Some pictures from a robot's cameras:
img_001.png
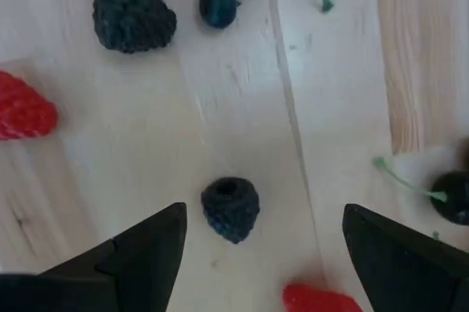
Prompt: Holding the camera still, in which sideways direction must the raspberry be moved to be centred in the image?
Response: right

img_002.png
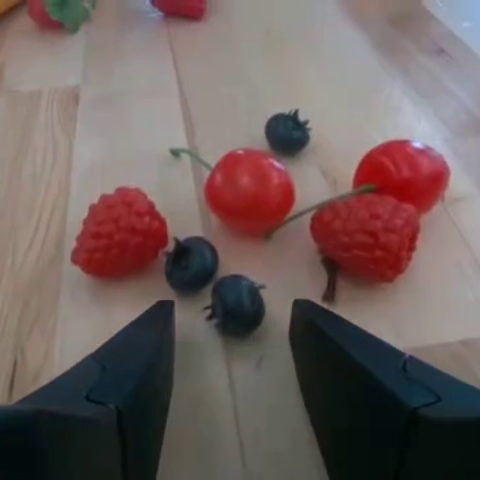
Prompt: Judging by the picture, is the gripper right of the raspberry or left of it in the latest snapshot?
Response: right

